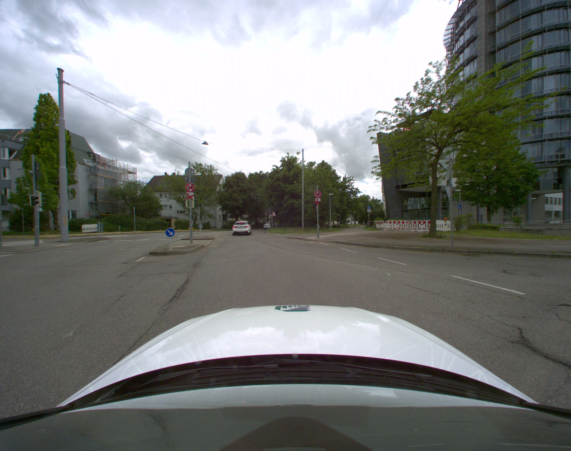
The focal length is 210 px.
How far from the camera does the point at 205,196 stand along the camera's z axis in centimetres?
4499

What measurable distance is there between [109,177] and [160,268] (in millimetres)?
38320

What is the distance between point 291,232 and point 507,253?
17167 millimetres

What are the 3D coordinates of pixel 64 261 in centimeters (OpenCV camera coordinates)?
(-893, 146, 848)

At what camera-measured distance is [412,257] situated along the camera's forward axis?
8313mm

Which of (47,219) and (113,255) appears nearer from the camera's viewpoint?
(113,255)

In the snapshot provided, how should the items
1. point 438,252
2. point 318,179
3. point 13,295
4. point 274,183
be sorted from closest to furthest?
1. point 13,295
2. point 438,252
3. point 318,179
4. point 274,183

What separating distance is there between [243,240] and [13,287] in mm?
11716

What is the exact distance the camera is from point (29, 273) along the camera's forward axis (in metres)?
6.60

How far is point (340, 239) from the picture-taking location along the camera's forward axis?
15.0 metres

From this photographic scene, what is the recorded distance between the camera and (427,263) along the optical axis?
23.6ft

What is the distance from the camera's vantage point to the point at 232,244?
13.9 m

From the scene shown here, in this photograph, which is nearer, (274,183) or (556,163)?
(274,183)

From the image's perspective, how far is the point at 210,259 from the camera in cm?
848

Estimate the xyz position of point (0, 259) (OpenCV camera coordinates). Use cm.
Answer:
(-1220, 145, 904)

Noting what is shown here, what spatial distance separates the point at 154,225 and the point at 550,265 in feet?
137

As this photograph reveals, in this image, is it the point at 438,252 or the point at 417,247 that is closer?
the point at 438,252

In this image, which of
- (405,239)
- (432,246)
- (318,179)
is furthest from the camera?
(318,179)

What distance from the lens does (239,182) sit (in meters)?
42.4

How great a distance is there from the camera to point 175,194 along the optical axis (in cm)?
4426

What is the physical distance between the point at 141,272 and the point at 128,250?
6.32 m

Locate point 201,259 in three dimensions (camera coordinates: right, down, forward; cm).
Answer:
(-356, 139, 861)

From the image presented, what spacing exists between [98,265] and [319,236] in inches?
548
